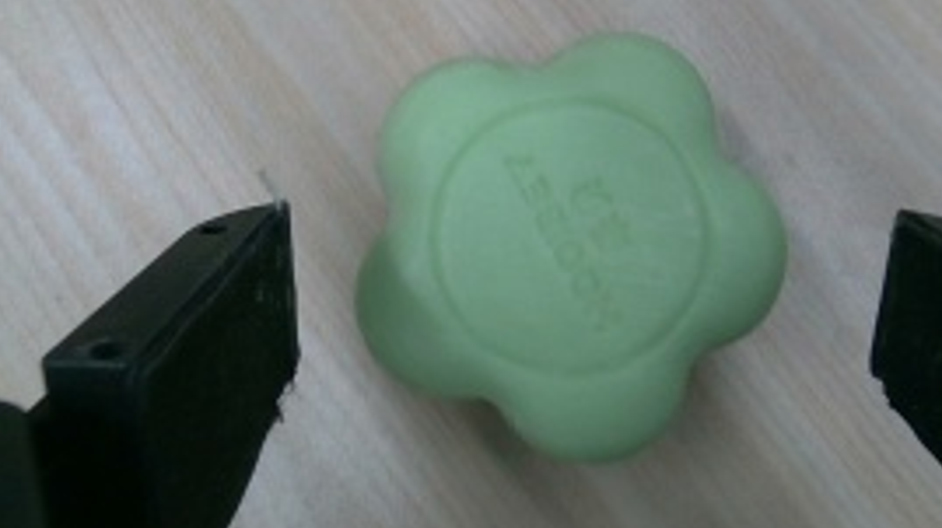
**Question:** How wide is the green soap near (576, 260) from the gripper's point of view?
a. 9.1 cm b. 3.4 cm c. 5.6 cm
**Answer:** c.

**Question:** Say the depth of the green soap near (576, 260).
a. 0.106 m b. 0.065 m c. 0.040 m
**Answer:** a.

